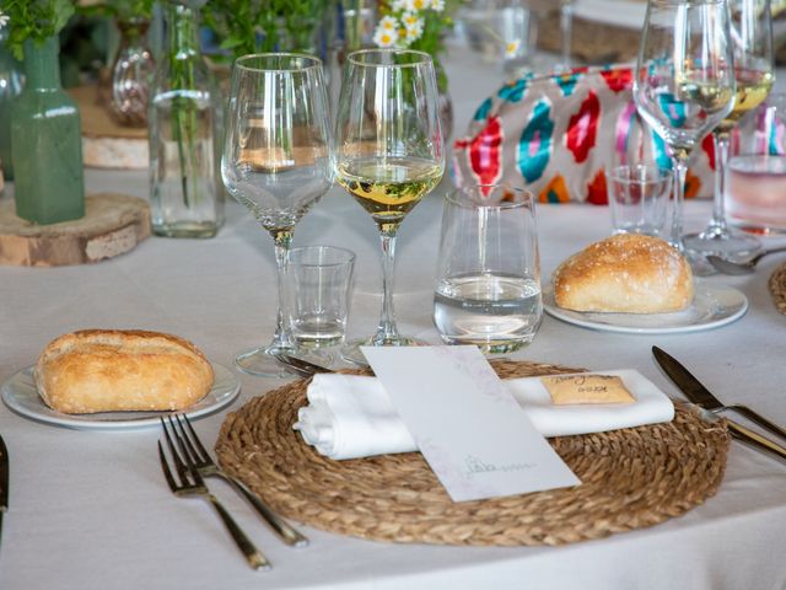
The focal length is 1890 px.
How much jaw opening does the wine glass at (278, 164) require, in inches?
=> I'd say 3.3 in.
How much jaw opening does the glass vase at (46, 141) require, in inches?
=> I'd say 2.6 in.
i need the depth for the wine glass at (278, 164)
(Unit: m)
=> Roughly 1.435 m.
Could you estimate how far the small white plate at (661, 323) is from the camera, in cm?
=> 157.5 cm from the camera.
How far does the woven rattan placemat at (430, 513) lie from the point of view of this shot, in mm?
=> Its depth is about 1196 mm.
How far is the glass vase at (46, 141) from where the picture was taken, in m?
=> About 1.807 m.
